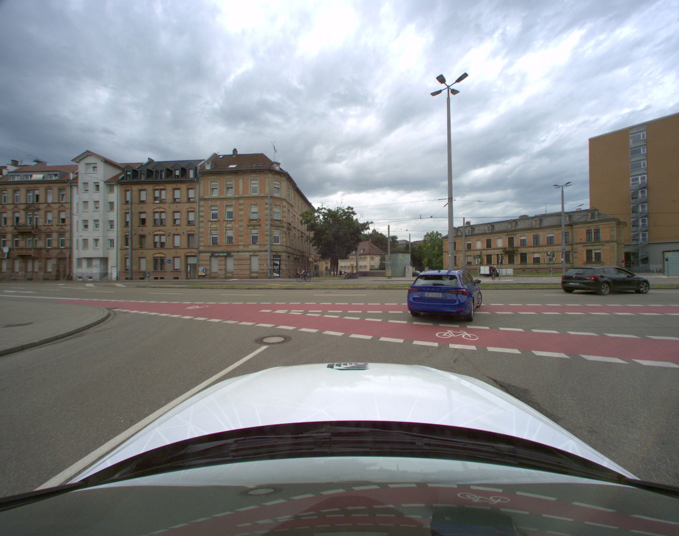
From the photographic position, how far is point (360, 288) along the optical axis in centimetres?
1695

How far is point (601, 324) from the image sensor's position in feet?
21.5

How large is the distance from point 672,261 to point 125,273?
92042 mm

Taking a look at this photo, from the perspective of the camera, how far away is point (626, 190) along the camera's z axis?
2639 inches

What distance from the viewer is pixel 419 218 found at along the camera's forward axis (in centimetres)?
2133

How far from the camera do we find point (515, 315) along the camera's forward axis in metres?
7.84

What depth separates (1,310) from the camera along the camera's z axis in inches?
389

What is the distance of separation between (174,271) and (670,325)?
4465cm

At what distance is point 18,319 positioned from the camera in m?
8.47

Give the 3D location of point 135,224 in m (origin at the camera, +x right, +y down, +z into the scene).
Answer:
(-30.60, -6.08, 37.29)

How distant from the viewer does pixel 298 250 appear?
45.9 m

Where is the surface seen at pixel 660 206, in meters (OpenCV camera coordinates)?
(78.10, -14.57, 62.77)

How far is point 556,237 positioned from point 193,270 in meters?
73.2

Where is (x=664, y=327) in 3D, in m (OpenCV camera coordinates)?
(7.73, 1.46, 6.13)

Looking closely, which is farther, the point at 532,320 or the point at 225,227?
the point at 225,227

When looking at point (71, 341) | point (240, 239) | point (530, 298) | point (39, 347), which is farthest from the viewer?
point (240, 239)

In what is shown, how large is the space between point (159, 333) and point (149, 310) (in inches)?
200

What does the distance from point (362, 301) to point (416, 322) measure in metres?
4.36

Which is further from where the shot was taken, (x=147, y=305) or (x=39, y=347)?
(x=147, y=305)

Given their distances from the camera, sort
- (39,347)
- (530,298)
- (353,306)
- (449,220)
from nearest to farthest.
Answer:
(39,347)
(353,306)
(530,298)
(449,220)

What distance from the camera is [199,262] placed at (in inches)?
1441

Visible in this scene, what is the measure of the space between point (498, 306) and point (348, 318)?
5.96 meters
